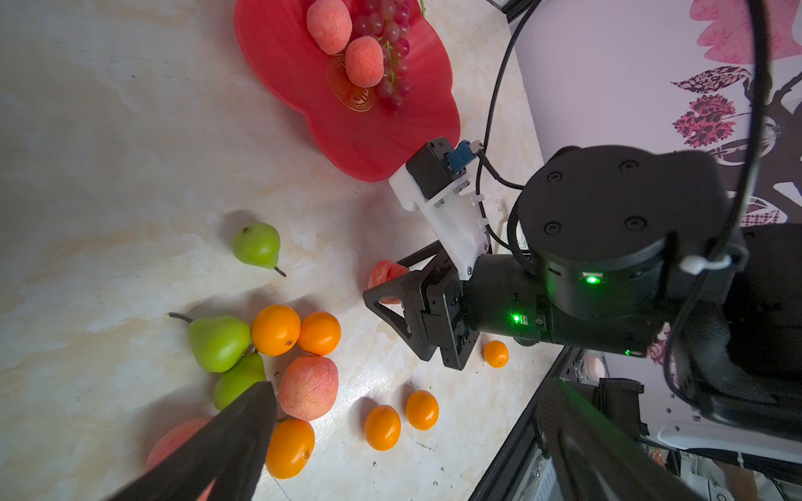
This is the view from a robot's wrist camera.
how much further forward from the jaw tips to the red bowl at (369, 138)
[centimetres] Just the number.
26.4

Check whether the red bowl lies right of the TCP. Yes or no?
No.

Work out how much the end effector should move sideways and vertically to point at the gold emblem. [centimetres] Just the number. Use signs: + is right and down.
[-4.8, -7.9]

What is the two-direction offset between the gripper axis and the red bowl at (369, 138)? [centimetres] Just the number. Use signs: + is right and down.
[-3.6, -4.1]

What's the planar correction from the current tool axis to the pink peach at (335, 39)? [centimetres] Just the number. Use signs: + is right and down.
[-6.2, -12.7]

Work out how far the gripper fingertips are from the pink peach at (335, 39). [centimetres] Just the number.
29.4

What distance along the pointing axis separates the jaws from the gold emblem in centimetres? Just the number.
28.1

